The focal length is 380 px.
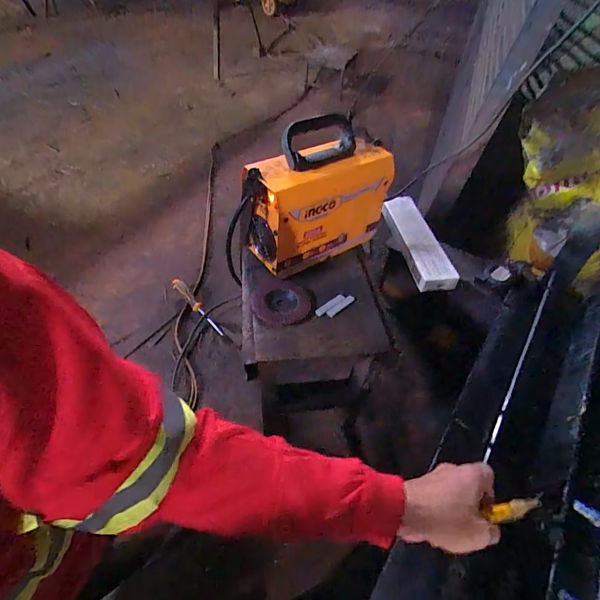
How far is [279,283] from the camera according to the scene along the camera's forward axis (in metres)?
0.669

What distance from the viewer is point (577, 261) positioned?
66.9 cm

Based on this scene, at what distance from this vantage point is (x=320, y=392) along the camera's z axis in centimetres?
72.2

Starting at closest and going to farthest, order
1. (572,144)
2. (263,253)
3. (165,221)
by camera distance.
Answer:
(263,253) → (572,144) → (165,221)

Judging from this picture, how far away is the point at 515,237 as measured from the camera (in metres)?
1.021

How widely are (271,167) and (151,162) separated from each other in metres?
1.018

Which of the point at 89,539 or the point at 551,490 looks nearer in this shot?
the point at 89,539

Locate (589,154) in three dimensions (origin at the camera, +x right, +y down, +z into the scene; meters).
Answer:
(0.601, -0.302, 0.781)

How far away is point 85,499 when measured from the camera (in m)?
0.232

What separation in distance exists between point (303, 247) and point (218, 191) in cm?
81.4

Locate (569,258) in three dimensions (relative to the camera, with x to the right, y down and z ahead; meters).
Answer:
(0.483, -0.074, 0.673)

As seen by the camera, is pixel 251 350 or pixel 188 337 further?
pixel 188 337

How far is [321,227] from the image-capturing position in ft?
2.123

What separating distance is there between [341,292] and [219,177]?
85.1 centimetres

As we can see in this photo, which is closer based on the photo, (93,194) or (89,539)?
(89,539)

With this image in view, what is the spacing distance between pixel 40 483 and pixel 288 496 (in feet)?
0.587

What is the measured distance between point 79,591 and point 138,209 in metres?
1.154

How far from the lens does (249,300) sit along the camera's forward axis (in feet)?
2.102

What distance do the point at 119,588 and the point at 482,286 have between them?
2.618 ft

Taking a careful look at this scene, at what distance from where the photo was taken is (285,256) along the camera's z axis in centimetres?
66.0

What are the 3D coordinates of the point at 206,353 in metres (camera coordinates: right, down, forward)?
(-0.234, 0.133, 0.937)

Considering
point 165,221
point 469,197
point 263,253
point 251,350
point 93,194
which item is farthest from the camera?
point 93,194

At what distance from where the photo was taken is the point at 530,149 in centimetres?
78.1
